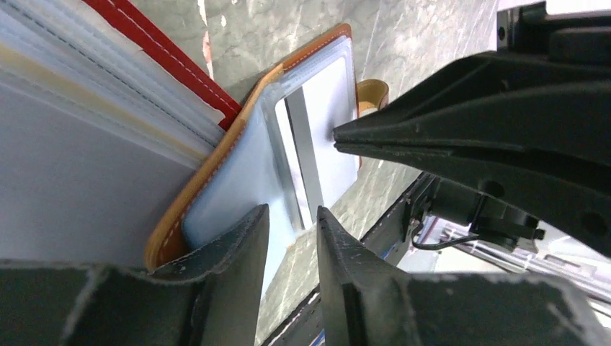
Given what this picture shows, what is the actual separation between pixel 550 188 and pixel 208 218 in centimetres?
11.7

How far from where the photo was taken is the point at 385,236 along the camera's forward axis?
1.202 feet

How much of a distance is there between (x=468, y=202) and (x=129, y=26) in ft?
1.464

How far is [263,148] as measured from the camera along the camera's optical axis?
137 millimetres

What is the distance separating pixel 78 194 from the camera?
3.11 inches

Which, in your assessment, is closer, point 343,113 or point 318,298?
point 343,113

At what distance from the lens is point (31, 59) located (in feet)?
0.206

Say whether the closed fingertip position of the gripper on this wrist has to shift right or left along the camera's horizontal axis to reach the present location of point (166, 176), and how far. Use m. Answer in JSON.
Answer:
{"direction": "left", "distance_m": 0.038}

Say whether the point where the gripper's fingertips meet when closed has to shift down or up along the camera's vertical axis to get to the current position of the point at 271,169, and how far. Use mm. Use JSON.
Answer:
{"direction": "up", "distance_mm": 20}

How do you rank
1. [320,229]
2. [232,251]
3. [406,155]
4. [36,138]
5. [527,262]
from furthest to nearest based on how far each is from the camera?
[527,262]
[406,155]
[320,229]
[232,251]
[36,138]

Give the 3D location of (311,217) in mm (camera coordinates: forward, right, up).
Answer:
(186, 4, -25)

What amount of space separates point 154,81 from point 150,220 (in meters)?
0.044

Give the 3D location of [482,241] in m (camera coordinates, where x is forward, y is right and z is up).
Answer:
(0.403, 0.232, -0.087)

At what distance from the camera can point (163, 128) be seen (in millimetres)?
93

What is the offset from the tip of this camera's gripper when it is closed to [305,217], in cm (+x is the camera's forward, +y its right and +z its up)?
(3.3, 0.7, -0.7)

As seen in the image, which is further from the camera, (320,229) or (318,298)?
(318,298)

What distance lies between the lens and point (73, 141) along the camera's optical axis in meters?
0.073

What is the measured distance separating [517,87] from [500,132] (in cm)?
2.9

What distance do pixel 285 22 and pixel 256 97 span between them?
38mm

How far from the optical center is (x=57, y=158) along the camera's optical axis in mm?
72

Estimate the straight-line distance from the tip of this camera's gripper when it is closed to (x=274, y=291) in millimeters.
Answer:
79

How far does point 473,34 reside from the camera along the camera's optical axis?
0.430 m

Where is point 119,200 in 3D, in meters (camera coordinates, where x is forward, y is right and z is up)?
(0.089, -0.053, -0.007)

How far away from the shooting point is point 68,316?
0.101 feet

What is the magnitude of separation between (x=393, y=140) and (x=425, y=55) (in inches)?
7.85

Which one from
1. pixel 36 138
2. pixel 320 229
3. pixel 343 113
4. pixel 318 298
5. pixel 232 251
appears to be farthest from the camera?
pixel 318 298

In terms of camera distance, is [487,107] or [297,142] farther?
[297,142]
